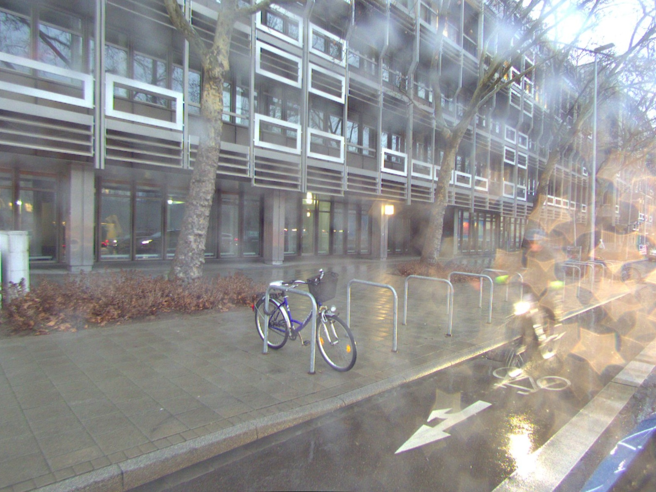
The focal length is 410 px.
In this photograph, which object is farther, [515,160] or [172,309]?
[515,160]

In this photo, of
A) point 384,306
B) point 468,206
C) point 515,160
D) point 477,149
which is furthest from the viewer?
point 515,160

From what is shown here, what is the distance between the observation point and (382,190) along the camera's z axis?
21.4 meters

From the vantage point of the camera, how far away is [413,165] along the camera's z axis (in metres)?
21.5

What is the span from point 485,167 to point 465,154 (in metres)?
5.06

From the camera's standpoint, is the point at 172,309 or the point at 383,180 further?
the point at 383,180

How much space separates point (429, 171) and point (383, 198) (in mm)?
4341

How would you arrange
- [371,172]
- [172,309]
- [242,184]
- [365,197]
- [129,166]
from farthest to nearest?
[365,197]
[371,172]
[242,184]
[129,166]
[172,309]

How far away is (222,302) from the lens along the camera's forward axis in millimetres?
7682

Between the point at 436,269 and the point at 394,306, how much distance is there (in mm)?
6443

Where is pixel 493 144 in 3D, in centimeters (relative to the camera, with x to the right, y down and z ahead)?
(1136, -677, 2874)

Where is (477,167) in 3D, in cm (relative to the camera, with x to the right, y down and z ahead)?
(1085, -555, 3027)

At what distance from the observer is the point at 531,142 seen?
37289 millimetres

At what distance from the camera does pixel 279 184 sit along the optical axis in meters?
15.3

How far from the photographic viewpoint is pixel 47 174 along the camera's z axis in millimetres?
13203

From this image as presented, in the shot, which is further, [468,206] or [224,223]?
[468,206]

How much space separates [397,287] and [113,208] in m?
27.0

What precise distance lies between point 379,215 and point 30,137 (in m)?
16.2

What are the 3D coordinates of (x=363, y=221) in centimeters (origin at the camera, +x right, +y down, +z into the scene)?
(242, -165, 2812)

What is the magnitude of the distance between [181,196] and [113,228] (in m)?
26.2

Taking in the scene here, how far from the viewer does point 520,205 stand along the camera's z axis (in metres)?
35.5

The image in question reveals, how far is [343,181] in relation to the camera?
1754cm

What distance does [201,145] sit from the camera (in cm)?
844
